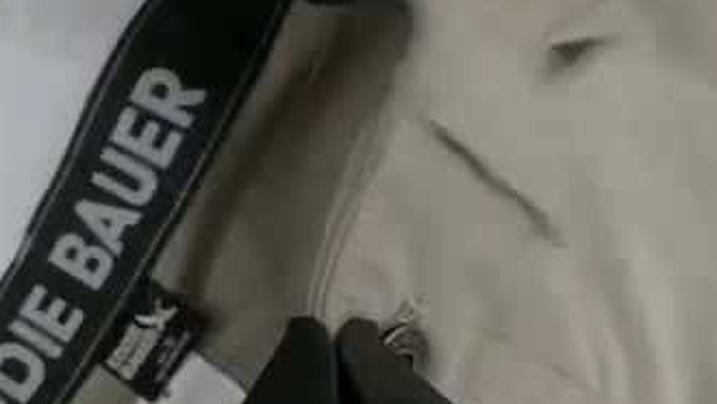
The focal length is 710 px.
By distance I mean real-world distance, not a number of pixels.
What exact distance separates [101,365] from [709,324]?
7.69 inches

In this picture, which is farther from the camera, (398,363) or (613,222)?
(613,222)

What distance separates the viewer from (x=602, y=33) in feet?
0.791

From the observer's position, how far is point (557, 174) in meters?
0.233

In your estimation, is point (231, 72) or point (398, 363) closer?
point (398, 363)

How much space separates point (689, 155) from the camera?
246 mm

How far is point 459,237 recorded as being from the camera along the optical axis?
224mm

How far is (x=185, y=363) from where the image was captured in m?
0.210

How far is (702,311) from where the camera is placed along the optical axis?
24.3cm

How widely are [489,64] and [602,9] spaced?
4.5 cm

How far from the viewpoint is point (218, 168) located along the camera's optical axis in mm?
216

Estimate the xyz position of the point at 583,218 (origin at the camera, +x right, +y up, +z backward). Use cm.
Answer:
(7.0, -0.6, -23.5)

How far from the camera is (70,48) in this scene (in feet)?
0.796

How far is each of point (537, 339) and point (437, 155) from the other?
0.066 meters

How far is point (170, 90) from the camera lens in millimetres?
212

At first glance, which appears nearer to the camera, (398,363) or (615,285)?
(398,363)

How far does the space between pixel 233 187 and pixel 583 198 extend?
0.111 meters

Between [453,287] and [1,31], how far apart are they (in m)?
0.180

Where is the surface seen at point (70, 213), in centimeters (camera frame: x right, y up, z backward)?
(-8.9, -0.4, -20.8)

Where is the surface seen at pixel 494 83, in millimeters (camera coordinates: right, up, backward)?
(41, 36, -227)

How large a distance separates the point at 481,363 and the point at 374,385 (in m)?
0.151
